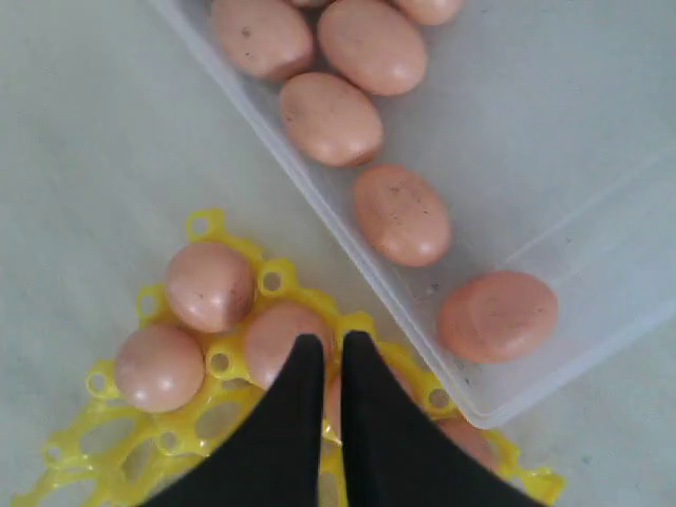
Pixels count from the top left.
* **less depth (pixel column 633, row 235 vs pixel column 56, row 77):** Pixel column 633, row 235.
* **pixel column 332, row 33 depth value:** 0.253 meters.
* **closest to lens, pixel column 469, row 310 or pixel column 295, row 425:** Pixel column 295, row 425.
